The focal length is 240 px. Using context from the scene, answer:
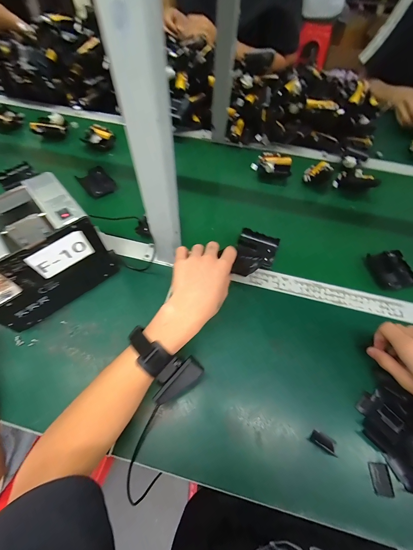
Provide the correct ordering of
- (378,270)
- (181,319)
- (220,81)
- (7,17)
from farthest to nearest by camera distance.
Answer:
(7,17)
(220,81)
(378,270)
(181,319)

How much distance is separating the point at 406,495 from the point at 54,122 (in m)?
1.006

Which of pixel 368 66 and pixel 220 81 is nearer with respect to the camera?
pixel 220 81

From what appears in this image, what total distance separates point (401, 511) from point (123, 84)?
55.7cm

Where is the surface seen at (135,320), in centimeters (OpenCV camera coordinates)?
(-12.0, 7.7, 40.2)

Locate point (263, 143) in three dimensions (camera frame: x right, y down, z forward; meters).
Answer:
(0.160, -0.367, 0.663)

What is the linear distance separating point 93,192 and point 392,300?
2.128ft

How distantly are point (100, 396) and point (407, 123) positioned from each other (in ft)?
3.395

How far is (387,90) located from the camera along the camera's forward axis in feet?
2.531

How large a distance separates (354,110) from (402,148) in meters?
0.207

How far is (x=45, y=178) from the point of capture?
36.1cm

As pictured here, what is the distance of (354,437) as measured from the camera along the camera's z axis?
333 millimetres

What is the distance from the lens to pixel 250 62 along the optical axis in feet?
1.965

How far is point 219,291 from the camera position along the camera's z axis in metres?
0.336

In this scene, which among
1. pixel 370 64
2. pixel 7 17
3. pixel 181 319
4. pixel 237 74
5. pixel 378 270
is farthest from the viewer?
pixel 370 64

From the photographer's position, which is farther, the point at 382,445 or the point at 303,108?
the point at 303,108

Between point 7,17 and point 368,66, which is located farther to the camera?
point 368,66

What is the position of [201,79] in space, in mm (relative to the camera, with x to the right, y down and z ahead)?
(-14, -563, 682)

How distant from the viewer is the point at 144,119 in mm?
240

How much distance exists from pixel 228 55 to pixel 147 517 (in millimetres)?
891

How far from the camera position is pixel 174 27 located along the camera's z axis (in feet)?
2.423

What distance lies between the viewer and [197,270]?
32.9 cm

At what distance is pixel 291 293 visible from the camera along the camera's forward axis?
43.9cm
